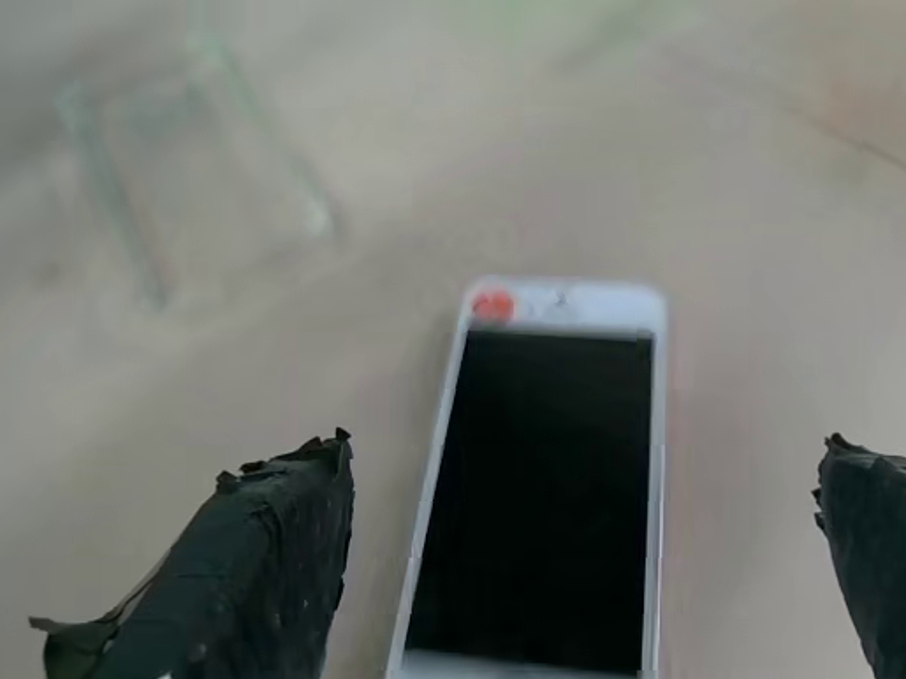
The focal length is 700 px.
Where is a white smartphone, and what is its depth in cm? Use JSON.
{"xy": [521, 662], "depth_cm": 13.9}
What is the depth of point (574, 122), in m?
0.230
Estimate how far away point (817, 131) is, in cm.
22.0
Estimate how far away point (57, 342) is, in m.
0.208
